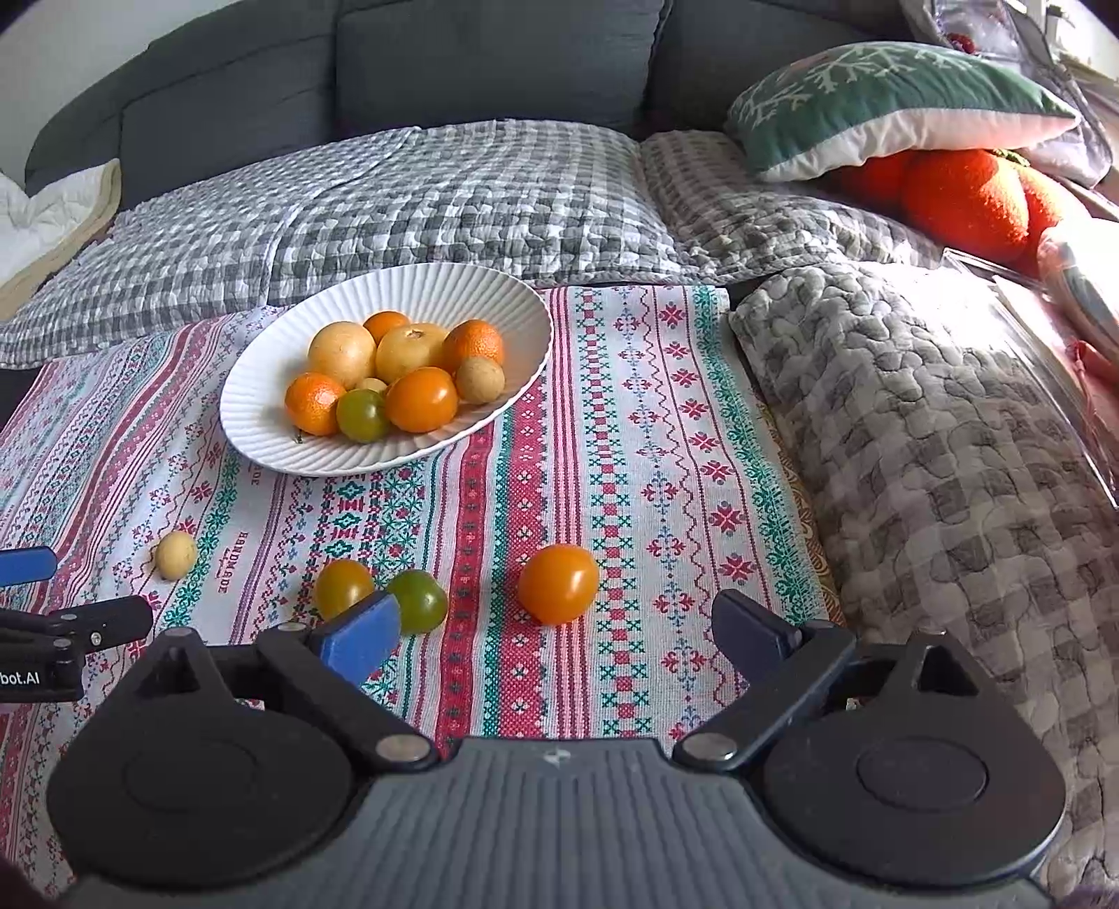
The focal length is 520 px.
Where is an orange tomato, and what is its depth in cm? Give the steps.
Position in the image: (557, 585)
Endpoints: (531, 615), (587, 551)
Size in the image = √((587 - 531)² + (615 - 551)²) = 85 px
Physical size ≈ 3.5 cm
Distance = focal length × physical size / size in the image = 520 × 3.5 / 85 = 21.4 cm
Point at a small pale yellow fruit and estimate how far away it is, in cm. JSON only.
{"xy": [176, 554], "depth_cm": 22.8}
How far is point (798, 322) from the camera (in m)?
0.301
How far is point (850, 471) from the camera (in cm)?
23.9
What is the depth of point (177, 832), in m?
0.033
